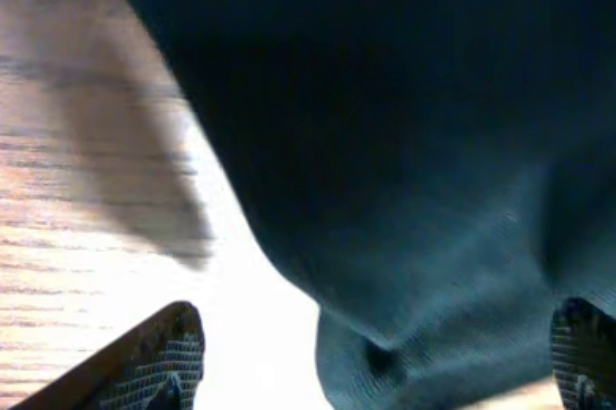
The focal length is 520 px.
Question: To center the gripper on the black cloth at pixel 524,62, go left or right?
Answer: It's right for the black cloth at pixel 524,62.

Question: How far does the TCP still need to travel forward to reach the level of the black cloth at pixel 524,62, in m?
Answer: The black cloth at pixel 524,62: 0.009 meters.

